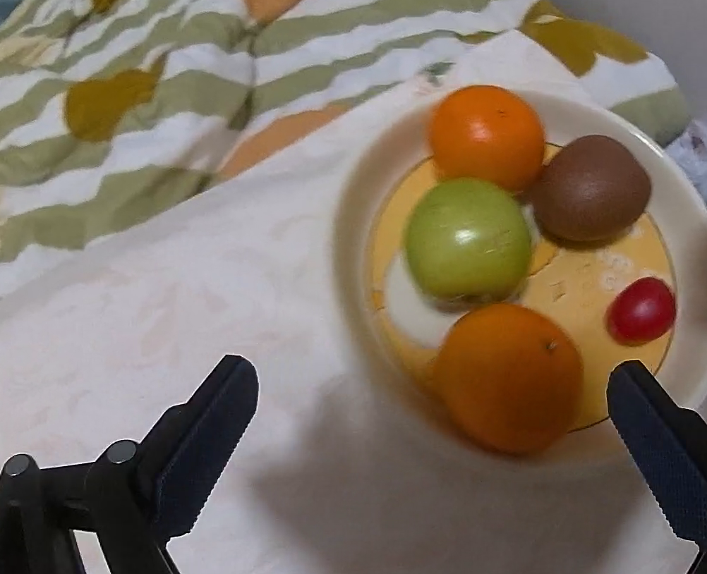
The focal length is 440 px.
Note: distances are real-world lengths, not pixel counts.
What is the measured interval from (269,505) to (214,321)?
0.296 ft

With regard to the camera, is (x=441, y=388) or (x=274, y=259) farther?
(x=274, y=259)

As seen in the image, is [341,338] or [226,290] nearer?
[341,338]

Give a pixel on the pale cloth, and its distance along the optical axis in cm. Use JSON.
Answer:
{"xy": [154, 343], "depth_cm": 20.4}

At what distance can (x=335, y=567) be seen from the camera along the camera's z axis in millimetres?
161

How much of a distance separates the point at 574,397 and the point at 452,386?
0.148ft

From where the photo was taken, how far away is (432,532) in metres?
0.164

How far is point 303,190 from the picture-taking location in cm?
23.3

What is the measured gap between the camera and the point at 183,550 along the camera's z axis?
6.50 inches

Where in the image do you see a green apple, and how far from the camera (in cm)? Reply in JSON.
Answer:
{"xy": [468, 240], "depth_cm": 15.7}

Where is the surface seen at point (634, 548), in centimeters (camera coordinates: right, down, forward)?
(12.3, 13.2, 14.7)

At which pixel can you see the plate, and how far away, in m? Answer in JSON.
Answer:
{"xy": [698, 202], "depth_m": 0.174}

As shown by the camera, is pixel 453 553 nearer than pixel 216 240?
Yes

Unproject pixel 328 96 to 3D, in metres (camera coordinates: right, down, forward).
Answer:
(-0.035, -0.219, 0.471)

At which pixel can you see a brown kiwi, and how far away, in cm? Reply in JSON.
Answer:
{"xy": [592, 188], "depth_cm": 17.3}

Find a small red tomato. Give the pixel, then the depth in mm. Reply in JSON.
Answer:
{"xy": [641, 308], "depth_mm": 164}

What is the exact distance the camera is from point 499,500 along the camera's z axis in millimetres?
166

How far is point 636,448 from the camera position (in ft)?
0.269

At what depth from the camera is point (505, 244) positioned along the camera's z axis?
156 millimetres

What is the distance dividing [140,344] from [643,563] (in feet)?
0.882

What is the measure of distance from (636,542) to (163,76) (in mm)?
624

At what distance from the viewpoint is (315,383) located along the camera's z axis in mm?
193
